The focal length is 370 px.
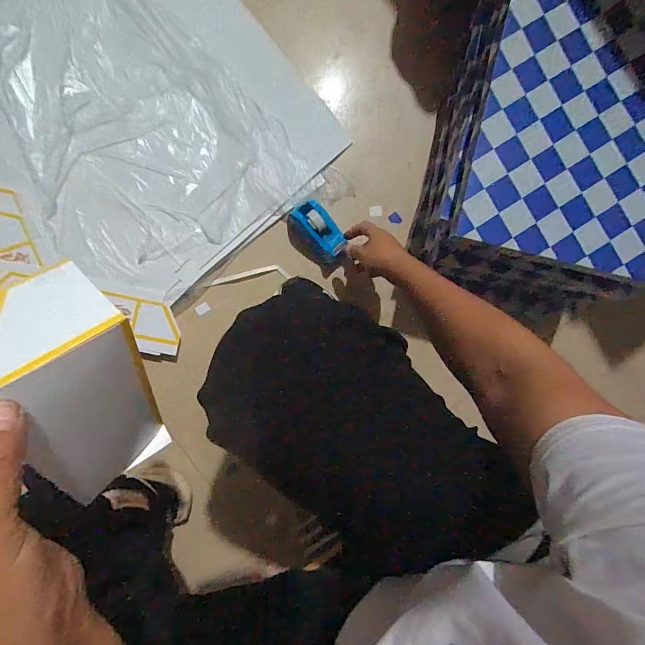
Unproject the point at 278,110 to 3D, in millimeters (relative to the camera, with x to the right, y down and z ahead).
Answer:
(-76, -364, 638)

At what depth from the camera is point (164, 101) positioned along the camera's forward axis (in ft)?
2.041

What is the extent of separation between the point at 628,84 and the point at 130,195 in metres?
0.747

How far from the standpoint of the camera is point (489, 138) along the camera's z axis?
18.92 inches

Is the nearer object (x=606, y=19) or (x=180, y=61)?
(x=606, y=19)

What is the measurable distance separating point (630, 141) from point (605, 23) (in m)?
0.154

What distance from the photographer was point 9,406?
0.178 metres

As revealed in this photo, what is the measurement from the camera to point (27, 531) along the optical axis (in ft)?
0.548

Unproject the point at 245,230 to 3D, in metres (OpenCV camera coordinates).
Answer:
(-0.135, -0.161, 0.652)

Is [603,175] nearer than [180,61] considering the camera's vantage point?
Yes

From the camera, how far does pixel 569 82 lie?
1.610 feet

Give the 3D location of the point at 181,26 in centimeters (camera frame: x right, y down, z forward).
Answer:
(-23.5, -49.3, 61.9)

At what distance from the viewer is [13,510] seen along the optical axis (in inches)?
6.49

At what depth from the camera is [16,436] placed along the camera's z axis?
0.584 ft

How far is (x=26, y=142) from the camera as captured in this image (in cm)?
59.4

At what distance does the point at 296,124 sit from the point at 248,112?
0.082m

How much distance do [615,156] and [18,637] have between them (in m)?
0.710

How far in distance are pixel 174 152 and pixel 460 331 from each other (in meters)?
0.547

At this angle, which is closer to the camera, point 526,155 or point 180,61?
point 526,155

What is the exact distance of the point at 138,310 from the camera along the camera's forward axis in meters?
0.630

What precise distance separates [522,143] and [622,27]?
19.9 cm
